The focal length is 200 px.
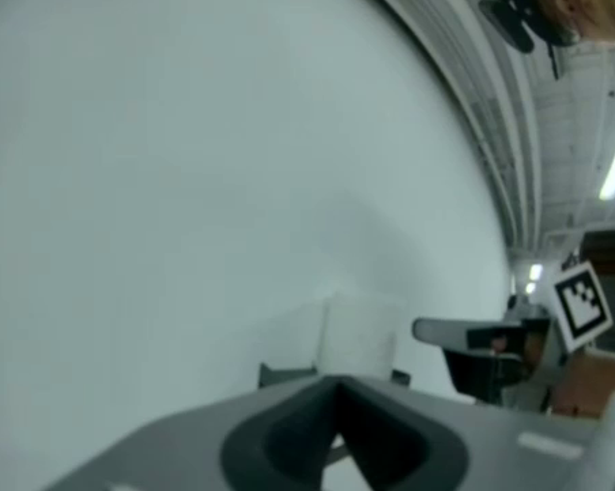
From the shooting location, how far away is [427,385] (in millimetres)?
422

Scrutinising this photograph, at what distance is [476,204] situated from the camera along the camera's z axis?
38.76 inches

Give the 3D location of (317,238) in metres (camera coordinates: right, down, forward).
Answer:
(0.014, -0.009, 0.279)

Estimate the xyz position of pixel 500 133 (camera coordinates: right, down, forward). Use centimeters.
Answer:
(135.8, -88.7, 105.4)

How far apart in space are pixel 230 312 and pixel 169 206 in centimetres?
12.1

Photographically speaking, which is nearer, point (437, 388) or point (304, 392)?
point (304, 392)

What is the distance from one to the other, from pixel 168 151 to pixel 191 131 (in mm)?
35

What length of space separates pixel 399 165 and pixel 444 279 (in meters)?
0.362

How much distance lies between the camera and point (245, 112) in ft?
0.793

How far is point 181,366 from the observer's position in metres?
0.164

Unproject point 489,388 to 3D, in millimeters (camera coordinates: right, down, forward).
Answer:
(187, 145, 132)

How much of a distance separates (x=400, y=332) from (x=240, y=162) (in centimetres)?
40.5

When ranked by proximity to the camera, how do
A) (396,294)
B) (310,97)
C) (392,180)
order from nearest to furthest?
1. (310,97)
2. (396,294)
3. (392,180)

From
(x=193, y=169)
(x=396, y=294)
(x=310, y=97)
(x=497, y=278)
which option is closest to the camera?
(x=193, y=169)

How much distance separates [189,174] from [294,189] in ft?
0.410

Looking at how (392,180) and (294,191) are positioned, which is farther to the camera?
(392,180)

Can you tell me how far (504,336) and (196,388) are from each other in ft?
0.947

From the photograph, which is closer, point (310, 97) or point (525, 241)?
point (310, 97)

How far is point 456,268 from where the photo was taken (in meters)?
0.614

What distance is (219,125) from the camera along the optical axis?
22.2 centimetres

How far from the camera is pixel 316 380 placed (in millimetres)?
96

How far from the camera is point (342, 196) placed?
12.51 inches

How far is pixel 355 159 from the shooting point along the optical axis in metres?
0.351
